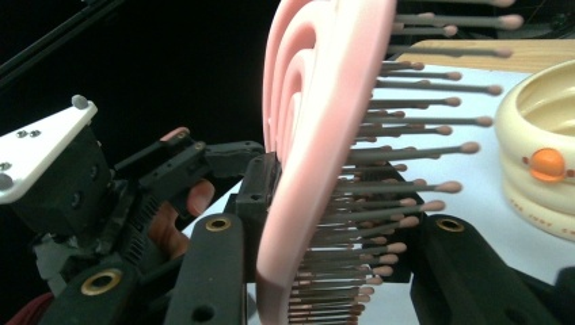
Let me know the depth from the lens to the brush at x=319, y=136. Roughly 5.0 centimetres
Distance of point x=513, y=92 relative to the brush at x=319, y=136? Roughly 22.8 centimetres
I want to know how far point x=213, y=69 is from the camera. Roughly 104.1 centimetres
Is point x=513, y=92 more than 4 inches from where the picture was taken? Yes
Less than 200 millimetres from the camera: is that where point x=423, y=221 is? Yes
